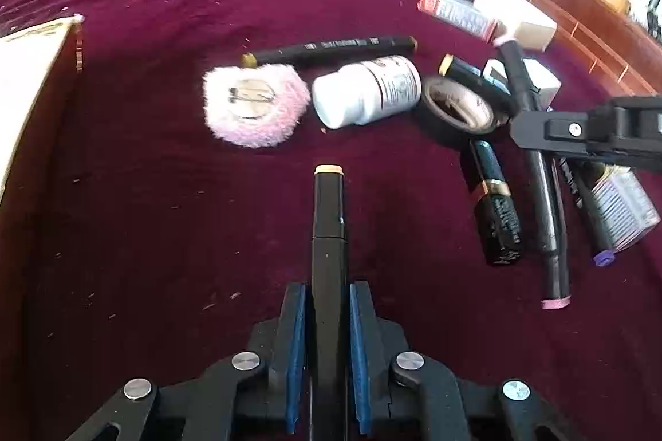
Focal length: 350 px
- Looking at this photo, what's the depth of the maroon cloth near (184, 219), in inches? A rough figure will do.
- 6 inches
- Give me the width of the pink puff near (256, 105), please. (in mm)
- 57 millimeters
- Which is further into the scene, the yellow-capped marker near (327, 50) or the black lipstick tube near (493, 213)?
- the yellow-capped marker
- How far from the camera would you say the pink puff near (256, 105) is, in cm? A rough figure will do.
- 17 centimeters
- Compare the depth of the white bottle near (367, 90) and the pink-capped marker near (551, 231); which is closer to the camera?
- the pink-capped marker
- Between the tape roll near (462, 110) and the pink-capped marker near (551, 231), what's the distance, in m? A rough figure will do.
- 0.11 meters
